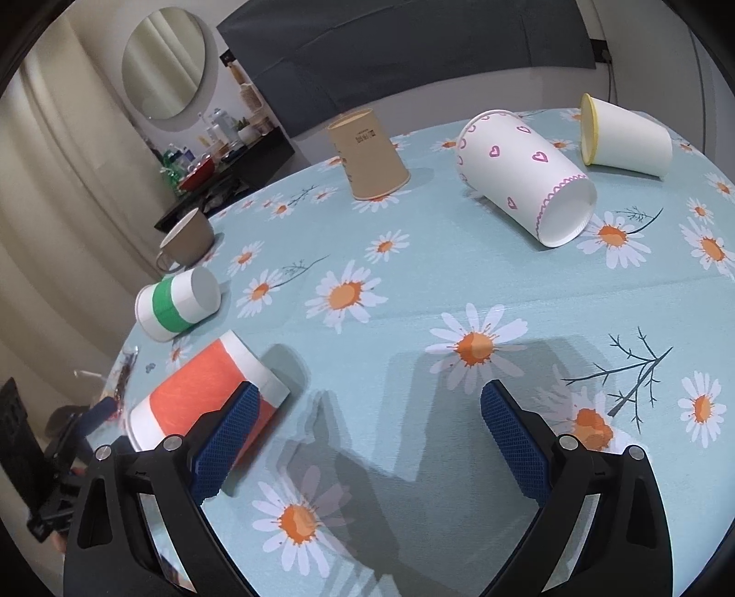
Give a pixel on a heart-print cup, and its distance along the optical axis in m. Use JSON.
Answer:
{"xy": [524, 177], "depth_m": 0.133}

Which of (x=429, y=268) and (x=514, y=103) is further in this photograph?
(x=514, y=103)

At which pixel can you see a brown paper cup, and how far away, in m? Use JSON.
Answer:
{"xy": [370, 154], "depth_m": 0.252}

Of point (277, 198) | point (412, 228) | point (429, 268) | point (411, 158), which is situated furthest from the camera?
point (277, 198)

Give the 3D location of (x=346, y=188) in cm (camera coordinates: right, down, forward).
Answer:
(-2.6, -14.8, 33.7)

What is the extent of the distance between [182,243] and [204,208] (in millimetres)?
695

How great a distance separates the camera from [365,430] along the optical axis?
136mm

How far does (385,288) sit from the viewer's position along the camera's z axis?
0.19 meters

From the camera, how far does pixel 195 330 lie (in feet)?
0.92

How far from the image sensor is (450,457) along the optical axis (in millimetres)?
110

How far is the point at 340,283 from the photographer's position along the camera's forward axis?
21.8cm

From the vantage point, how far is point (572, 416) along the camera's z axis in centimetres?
9.4

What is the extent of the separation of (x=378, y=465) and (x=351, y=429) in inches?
1.02

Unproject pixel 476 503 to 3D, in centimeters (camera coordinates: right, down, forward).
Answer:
(4.6, 8.4, 9.1)

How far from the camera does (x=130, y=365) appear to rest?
0.32 m

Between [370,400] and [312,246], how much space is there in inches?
6.92

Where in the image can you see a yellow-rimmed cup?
[625,136]

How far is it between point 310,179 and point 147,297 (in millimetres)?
307

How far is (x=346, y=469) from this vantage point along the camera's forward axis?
12.6 cm

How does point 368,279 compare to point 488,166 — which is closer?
point 488,166
